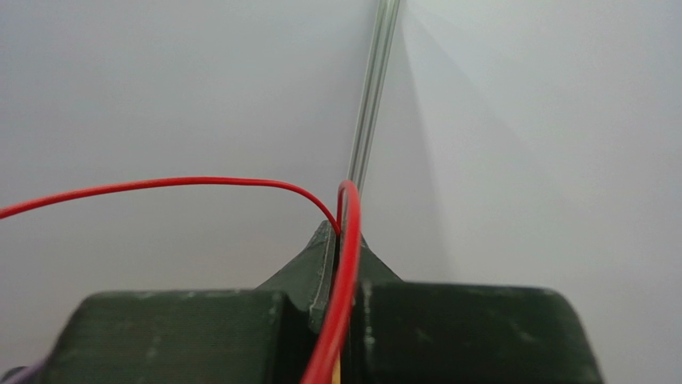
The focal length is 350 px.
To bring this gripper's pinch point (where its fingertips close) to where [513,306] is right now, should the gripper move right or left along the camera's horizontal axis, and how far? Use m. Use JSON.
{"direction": "right", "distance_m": 0.017}

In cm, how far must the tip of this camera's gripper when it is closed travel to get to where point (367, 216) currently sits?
72.8

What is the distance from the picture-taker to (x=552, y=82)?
1.715 ft

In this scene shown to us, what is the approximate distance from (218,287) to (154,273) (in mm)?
143

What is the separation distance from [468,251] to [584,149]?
25.8 centimetres

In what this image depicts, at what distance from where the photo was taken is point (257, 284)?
817mm

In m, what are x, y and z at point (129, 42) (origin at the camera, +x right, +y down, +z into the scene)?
(-0.354, -0.252, 0.583)

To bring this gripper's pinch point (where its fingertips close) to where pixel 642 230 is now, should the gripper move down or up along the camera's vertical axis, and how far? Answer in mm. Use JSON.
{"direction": "down", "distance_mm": 35}

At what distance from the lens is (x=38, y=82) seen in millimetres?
542

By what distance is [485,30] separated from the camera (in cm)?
60.5

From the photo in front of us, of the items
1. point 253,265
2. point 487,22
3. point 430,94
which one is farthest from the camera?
point 253,265

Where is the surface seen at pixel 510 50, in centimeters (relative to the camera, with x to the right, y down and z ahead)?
(29.0, -23.2, 57.1)

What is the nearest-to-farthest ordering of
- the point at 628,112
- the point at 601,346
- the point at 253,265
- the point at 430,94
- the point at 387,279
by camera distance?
the point at 387,279 → the point at 628,112 → the point at 601,346 → the point at 430,94 → the point at 253,265

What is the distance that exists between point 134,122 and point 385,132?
1.694ft

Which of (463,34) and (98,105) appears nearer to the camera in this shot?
(98,105)

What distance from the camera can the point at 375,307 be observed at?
0.033m

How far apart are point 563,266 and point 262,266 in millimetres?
599

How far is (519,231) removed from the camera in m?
0.570

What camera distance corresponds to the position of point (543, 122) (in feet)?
1.757

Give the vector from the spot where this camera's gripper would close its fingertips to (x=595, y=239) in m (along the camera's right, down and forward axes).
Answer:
(0.368, 0.054, 0.335)

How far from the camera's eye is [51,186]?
58.7 cm

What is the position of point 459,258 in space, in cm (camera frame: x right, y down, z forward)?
(23.7, 13.4, 66.2)

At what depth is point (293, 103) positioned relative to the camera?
75.6 centimetres

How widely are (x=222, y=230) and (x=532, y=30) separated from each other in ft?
2.205

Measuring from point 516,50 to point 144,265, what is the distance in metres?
0.767

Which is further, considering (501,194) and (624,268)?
(501,194)

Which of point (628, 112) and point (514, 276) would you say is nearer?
point (628, 112)
